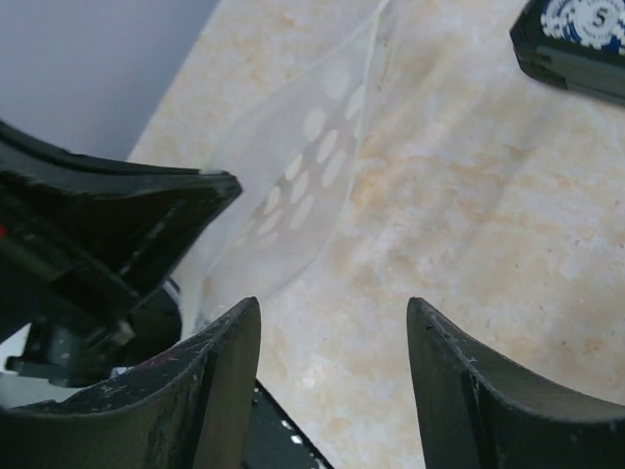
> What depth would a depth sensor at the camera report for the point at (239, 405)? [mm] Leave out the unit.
117
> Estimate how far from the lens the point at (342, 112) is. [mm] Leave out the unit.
456
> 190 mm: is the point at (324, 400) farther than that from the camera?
yes
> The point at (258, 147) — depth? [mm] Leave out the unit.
509
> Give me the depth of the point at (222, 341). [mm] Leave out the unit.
104
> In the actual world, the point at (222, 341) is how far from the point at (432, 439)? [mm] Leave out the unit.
56
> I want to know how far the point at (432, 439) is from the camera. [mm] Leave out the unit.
107
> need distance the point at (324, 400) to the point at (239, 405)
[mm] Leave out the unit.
300
